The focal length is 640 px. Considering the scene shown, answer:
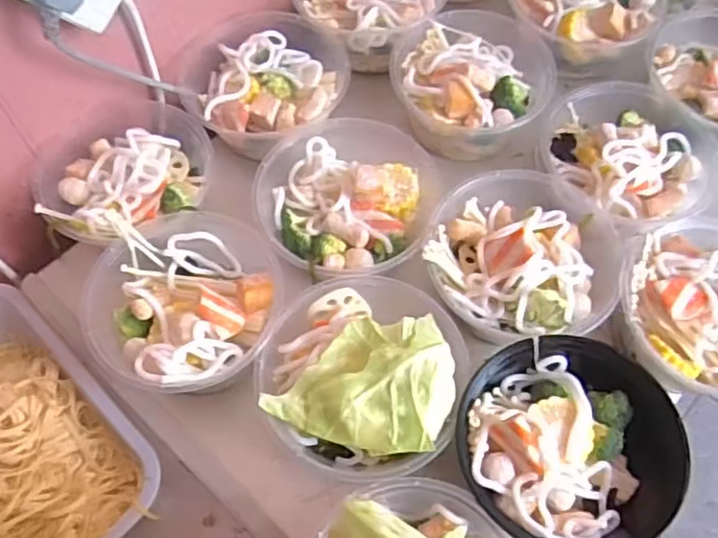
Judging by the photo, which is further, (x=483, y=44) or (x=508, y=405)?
(x=483, y=44)

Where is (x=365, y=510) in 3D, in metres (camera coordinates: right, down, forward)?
(0.003, 0.114, 0.298)

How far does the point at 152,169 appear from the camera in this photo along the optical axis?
0.608 m

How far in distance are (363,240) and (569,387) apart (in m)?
0.214

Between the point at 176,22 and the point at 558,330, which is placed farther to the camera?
the point at 176,22

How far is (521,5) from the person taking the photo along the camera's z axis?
2.376 ft

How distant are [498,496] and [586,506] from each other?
7.5cm

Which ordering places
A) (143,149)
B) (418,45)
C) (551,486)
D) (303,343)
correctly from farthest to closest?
(418,45), (143,149), (303,343), (551,486)

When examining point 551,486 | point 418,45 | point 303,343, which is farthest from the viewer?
point 418,45

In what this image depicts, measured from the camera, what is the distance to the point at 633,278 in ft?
1.788

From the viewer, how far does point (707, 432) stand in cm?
155.7

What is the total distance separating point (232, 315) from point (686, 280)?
0.382 metres

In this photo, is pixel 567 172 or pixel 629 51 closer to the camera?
pixel 567 172

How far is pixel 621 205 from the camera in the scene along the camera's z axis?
60.8 cm

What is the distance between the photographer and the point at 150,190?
0.598m

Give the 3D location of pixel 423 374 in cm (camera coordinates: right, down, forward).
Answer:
(4.8, 7.9, 47.7)

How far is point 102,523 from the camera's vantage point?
0.548m

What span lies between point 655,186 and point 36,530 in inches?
25.11

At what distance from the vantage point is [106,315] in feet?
1.772

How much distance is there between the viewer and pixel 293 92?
2.206ft

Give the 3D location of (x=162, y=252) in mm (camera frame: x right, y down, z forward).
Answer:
(-173, -14, 566)

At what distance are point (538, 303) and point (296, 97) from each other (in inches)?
12.81

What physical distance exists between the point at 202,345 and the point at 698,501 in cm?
152.3
